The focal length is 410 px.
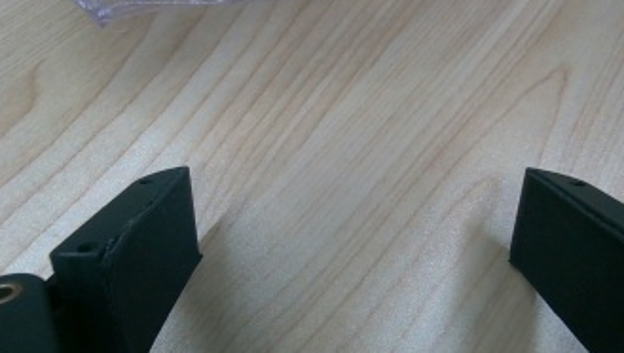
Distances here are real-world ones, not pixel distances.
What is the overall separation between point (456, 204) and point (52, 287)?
9.1 centimetres

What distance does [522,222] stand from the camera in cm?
8.4

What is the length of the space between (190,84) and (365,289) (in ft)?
0.264

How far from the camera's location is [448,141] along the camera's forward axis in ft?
0.384

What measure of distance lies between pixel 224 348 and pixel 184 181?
0.128ft

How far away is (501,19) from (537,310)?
9.6 cm

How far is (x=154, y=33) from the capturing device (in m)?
0.138

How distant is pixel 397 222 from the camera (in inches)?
4.17

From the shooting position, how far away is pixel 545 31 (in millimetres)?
136

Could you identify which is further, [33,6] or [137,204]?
[33,6]

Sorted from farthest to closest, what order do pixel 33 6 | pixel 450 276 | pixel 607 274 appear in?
pixel 33 6 → pixel 450 276 → pixel 607 274

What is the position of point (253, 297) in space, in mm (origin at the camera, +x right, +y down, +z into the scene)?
(-14, 29, 98)

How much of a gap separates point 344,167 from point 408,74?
0.039 meters

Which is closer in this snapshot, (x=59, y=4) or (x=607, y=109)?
(x=607, y=109)

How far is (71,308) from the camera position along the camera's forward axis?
0.065 meters

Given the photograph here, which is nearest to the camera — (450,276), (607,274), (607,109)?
(607,274)

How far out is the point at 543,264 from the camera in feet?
0.255

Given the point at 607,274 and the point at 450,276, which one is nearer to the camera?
the point at 607,274

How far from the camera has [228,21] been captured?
14.0 centimetres

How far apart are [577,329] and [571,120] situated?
0.073m

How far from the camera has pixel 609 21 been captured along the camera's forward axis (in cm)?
13.7

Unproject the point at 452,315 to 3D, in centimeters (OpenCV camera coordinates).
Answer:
(3.3, 3.3, 9.5)

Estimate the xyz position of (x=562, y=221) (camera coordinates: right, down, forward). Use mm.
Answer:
(45, 8, 72)
